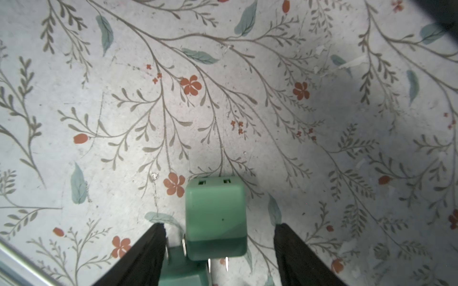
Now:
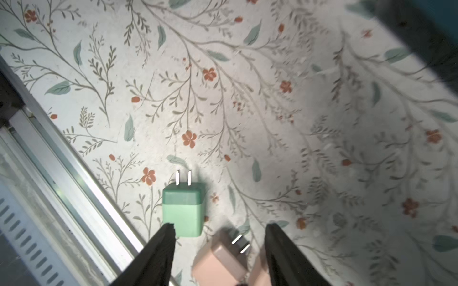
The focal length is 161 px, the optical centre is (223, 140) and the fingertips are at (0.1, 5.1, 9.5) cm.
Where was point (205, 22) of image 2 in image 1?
[174, 5]
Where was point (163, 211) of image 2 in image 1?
out of view
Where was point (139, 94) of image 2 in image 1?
[85, 130]
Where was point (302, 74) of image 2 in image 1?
[320, 70]
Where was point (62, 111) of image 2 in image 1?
out of view
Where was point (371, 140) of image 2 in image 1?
[410, 147]
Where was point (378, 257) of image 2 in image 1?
[427, 284]
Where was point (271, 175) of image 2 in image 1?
[294, 213]
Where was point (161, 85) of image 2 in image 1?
[118, 111]
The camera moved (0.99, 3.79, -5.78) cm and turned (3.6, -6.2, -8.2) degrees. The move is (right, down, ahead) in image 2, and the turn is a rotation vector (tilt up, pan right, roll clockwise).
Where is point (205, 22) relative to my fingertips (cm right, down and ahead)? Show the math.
Same point in image 1: (174, 5)
Lens distortion: small
Corrected for the turn = (174, 5) rotated by (-3.6, 6.2, 8.2) degrees = (212, 20)
Parallax in x = 212 - 205 = 7 px, too small to triangulate
Depth: about 18.8 cm
Right of the camera: about -2.0 cm
Down from the camera: about -12.9 cm
Offset = (right, down, depth) - fingertips = (-2.0, -12.9, 18.8) - (0.1, 5.1, 9.5) = (-2.1, -18.0, 9.3) cm
Between the fingers? no
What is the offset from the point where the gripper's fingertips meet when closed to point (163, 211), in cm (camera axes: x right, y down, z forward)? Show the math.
Same point in image 1: out of view, so can't triangulate
Depth: about 16.2 cm
Right of the camera: about -6.0 cm
Down from the camera: about 6.6 cm
Offset = (right, down, depth) - fingertips = (-6.0, 6.6, 16.2) - (0.1, 5.1, 9.5) = (-6.1, 1.5, 6.7) cm
Between the fingers? no
